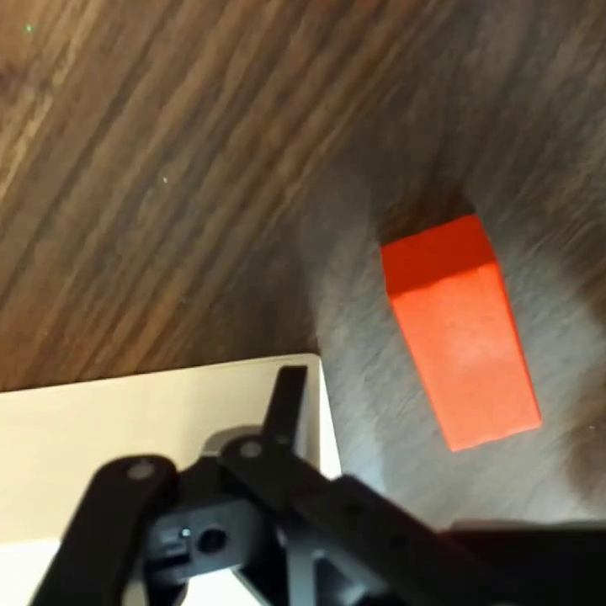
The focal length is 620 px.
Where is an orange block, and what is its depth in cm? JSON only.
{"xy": [441, 266], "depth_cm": 15.6}
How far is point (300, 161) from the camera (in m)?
0.163
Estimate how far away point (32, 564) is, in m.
0.149
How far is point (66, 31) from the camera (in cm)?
14.3
